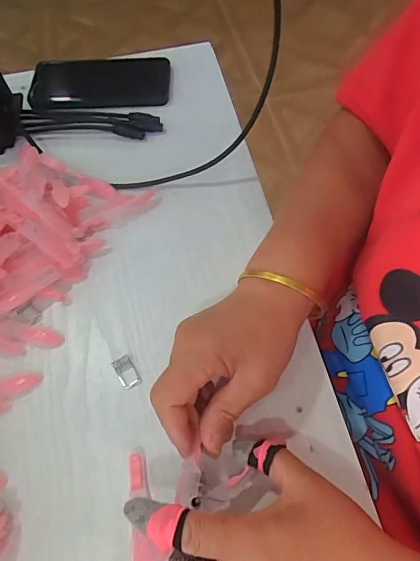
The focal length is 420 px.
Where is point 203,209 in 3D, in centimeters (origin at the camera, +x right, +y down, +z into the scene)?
(-0.6, -6.8, 39.8)

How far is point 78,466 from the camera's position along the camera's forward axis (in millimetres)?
283

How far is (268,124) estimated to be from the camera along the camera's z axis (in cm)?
155.8

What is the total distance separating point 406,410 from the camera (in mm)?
250

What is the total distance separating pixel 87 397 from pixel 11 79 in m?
0.395

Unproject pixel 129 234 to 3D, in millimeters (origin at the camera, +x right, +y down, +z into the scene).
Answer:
(-75, -43, 383)

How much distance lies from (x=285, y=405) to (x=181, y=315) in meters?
0.108

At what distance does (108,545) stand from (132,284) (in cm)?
19.0

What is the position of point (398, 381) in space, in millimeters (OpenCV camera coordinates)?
(115, 62, 255)

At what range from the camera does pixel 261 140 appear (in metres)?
1.563

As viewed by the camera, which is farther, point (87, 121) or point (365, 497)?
point (87, 121)

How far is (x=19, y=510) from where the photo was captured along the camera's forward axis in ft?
0.892

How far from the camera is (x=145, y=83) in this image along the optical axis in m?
0.480

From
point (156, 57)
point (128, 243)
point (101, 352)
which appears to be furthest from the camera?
point (156, 57)

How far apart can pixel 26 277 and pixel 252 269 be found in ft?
0.597

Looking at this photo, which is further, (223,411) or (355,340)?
(355,340)

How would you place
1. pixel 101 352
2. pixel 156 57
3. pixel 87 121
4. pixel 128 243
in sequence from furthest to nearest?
pixel 156 57, pixel 87 121, pixel 128 243, pixel 101 352

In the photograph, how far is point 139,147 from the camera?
0.439 meters

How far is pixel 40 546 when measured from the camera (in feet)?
0.857

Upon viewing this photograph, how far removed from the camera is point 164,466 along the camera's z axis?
282 millimetres

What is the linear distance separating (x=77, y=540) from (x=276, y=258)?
0.746ft

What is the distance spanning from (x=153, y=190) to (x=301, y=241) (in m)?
0.170

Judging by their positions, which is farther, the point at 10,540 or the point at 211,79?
the point at 211,79
